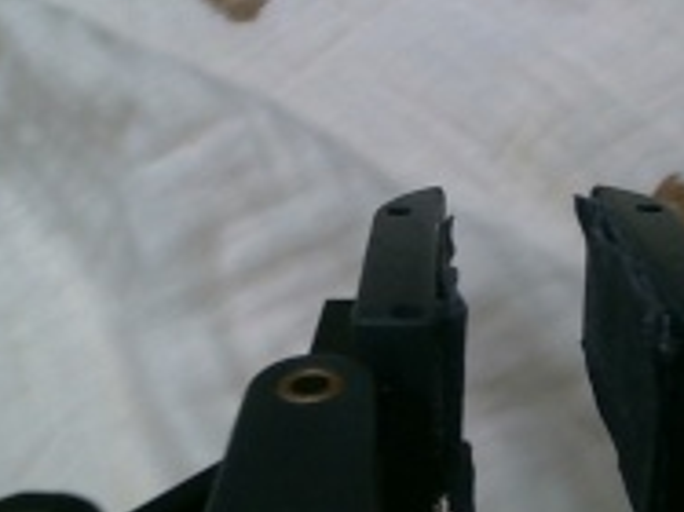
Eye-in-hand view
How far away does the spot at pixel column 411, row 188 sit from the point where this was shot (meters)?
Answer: The camera is separated from the spot at pixel column 411, row 188 by 0.164 m.
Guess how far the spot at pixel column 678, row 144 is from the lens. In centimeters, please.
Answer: Along the camera's viewing axis, the spot at pixel column 678, row 144 is 15.6 cm out.
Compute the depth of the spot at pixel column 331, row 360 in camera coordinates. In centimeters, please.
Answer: Measured from the camera, the spot at pixel column 331, row 360 is 7.3 cm away.
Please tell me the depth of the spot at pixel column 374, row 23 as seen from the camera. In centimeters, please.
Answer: Along the camera's viewing axis, the spot at pixel column 374, row 23 is 18.5 cm out.
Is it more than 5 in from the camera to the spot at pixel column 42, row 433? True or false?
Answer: true
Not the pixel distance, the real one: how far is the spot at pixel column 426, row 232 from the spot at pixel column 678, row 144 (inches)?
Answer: Between the spot at pixel column 426, row 232 and the spot at pixel column 678, row 144, the distance is 3.6 in.
